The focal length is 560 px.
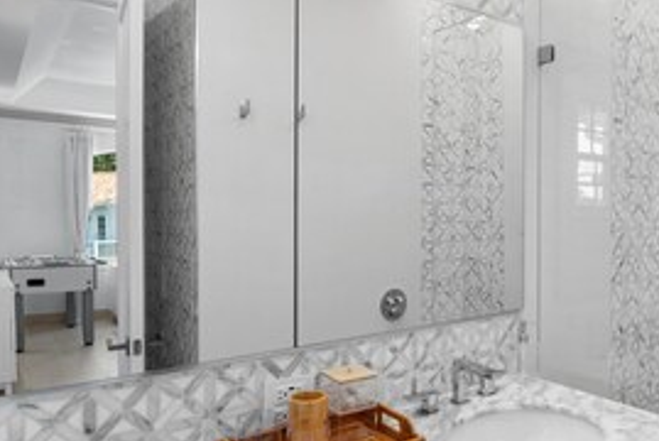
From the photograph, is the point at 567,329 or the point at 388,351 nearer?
the point at 388,351

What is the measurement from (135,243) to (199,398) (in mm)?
342

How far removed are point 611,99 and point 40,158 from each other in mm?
1664

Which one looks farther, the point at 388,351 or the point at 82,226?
the point at 388,351

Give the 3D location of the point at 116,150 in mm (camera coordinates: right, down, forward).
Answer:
(-394, -142, 1212)

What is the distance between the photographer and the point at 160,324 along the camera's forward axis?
1230 mm

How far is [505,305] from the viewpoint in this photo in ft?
5.60

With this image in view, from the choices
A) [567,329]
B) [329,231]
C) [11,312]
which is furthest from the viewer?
[567,329]

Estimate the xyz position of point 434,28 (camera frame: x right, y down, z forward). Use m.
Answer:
(0.32, -0.56, 1.55)

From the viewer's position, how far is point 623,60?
69.7 inches

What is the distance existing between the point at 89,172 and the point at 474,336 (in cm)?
111

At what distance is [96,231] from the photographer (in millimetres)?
1214

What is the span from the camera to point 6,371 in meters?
1.11

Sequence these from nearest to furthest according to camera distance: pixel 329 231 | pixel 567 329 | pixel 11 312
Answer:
pixel 11 312 < pixel 329 231 < pixel 567 329

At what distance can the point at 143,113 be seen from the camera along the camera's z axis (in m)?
1.22

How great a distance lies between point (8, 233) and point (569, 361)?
1606 millimetres

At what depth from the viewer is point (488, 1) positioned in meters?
1.67

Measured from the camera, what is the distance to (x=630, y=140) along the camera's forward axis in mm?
1782

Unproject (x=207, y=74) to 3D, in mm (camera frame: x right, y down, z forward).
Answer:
(-238, -316, 1266)

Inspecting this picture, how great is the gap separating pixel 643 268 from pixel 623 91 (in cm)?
64

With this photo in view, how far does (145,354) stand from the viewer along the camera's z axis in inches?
47.7

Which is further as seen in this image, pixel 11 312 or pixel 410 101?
pixel 410 101

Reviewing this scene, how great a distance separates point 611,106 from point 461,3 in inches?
26.2
